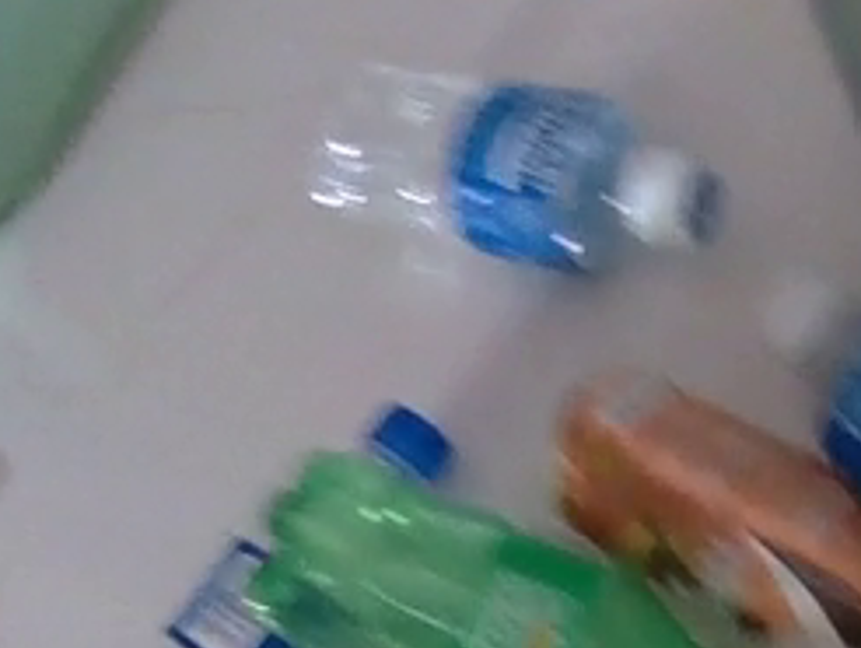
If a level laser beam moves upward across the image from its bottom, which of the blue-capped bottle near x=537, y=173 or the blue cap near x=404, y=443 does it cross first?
the blue cap
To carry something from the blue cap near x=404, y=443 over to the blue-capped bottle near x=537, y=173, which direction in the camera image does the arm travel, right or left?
right
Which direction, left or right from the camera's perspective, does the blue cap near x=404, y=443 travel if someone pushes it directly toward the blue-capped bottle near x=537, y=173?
right
